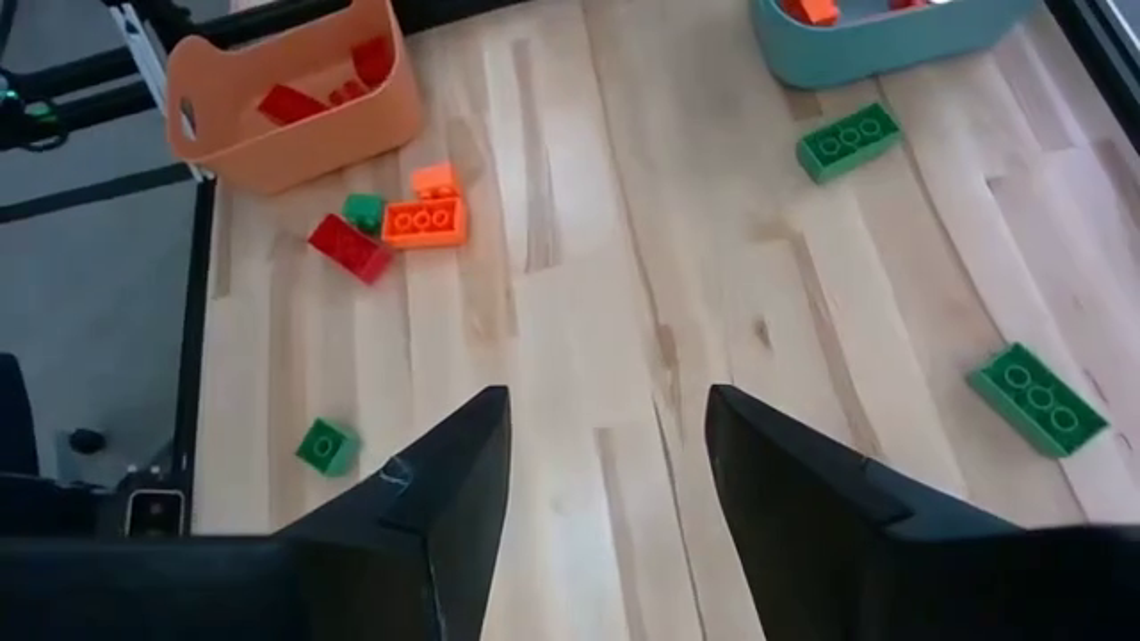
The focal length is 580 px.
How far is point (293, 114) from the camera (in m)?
0.499
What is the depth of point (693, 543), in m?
0.369
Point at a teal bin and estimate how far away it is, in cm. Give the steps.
Position in the image: (891, 43)
Opposite edges: (759, 44), (994, 44)
Size in pixels = 994 - 759 = 235 px
Physical size ≈ 17.4 cm
Depth = focal length · physical size / size in pixels = 580 · 17.4 / 235 = 42.9 cm
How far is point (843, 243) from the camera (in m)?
0.415
